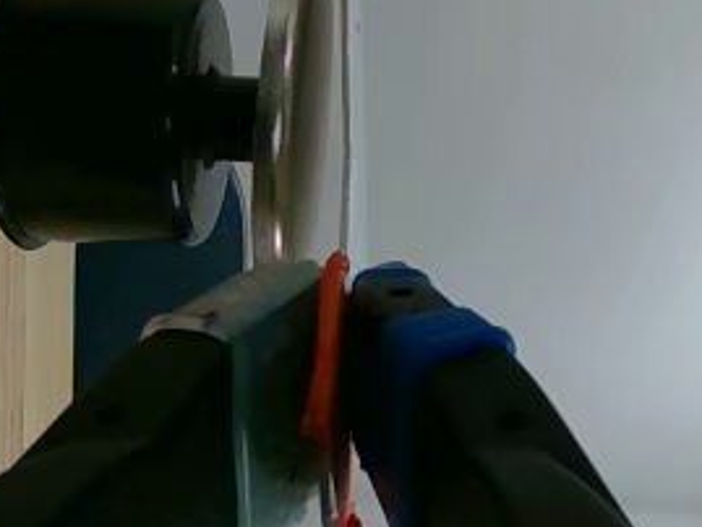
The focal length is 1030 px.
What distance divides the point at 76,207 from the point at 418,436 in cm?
5.8

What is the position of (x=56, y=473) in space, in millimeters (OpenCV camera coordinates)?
(-23, 16, 82)

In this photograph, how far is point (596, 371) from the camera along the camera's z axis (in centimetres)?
209.9

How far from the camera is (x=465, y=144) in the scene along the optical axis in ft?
5.043

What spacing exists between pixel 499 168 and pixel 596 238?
0.823ft

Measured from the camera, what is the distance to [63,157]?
0.425 feet

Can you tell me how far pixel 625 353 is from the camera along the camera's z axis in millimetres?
2023

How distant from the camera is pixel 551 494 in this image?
7.9cm

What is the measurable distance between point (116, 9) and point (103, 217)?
27 mm

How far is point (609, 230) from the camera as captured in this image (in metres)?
1.685

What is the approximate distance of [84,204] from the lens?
5.26 inches

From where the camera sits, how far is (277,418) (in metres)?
0.113

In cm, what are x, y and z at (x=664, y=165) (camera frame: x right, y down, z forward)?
(48.0, -15.0, 153.2)

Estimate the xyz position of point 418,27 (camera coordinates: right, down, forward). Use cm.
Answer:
(9.1, -31.0, 134.3)

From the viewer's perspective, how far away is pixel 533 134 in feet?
4.933
